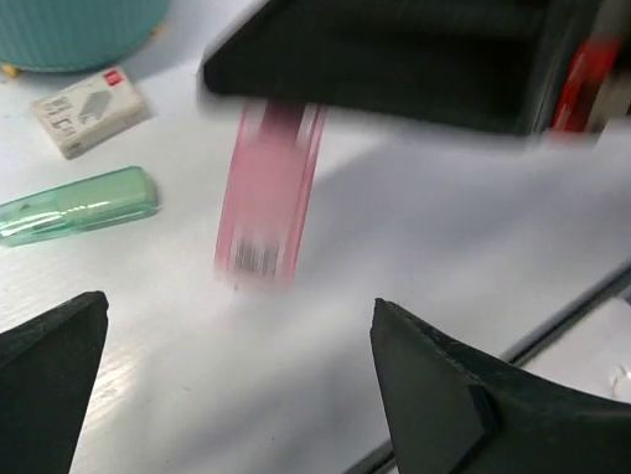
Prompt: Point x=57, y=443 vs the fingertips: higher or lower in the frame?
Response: Lower.

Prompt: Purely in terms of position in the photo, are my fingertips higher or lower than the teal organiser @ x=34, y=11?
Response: Lower.

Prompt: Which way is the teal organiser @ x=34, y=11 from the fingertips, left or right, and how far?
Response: Left by 0.096 metres.

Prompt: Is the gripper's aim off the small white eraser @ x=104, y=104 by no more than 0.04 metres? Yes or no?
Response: No.

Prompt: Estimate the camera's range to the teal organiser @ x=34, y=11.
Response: 0.220 metres.

